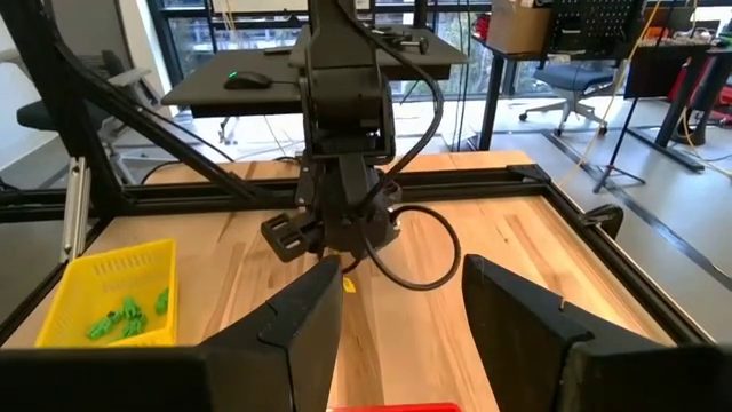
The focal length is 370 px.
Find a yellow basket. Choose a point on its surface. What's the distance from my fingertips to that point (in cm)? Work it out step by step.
Where the fingertips would meet: pixel (408, 268), depth: about 10.9 cm
Yellow basket: pixel (118, 274), depth: about 44.2 cm
Ahead = object depth - fingertip depth = 44.2 - 10.9 = 33.3 cm
Right of the fingertips: about -31.8 cm
Down from the fingertips: about 6.4 cm
Distance = sqrt(ahead^2 + right^2 + down^2) = sqrt(33.3^2 + (-31.8)^2 + 6.4^2) = 46.5 cm
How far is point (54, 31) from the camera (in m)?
0.458
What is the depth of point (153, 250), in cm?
44.9
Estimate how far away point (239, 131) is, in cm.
288.5
